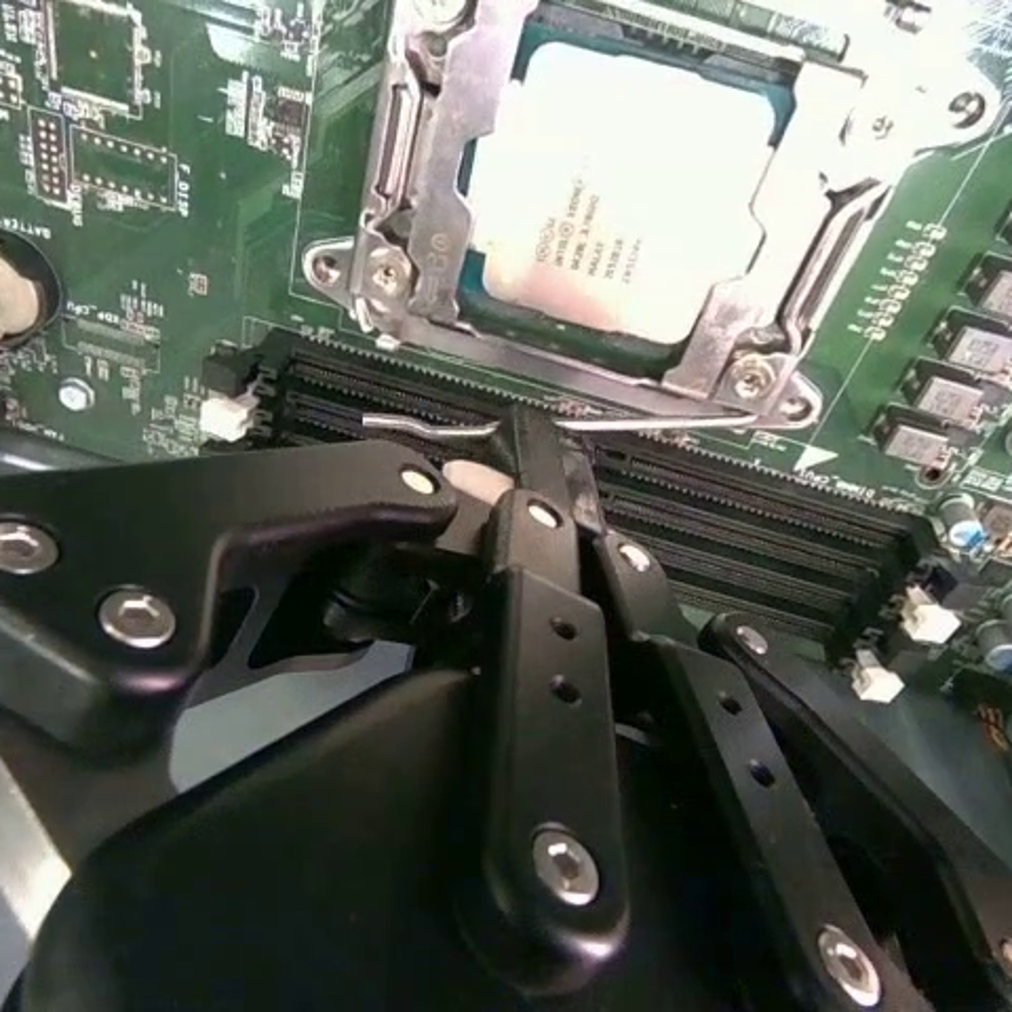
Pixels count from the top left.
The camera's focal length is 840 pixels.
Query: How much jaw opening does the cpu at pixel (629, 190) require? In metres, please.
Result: roughly 0.048 meters
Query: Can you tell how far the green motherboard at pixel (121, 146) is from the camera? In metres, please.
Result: roughly 0.154 meters
